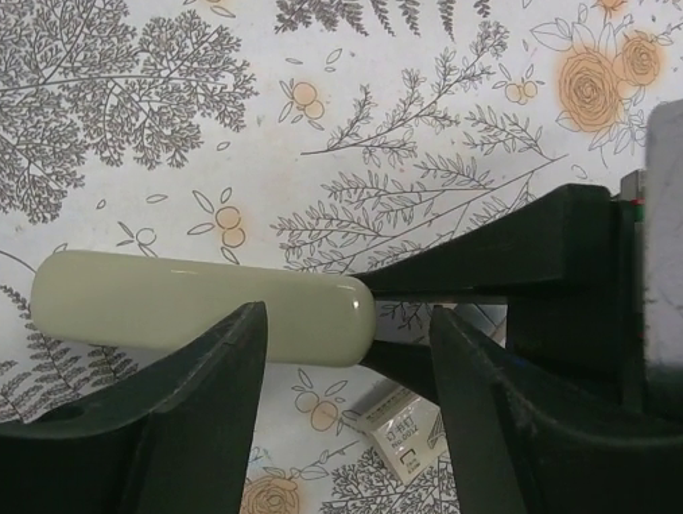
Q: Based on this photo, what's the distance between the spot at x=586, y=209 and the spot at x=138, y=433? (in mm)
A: approximately 98 mm
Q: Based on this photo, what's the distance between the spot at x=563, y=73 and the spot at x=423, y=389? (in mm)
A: approximately 190 mm
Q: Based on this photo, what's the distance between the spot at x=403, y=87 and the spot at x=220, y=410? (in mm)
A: approximately 177 mm
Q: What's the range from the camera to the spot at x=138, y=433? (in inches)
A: approximately 2.6 in
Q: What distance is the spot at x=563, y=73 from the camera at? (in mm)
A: approximately 263 mm
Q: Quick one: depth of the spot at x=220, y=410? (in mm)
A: approximately 103 mm
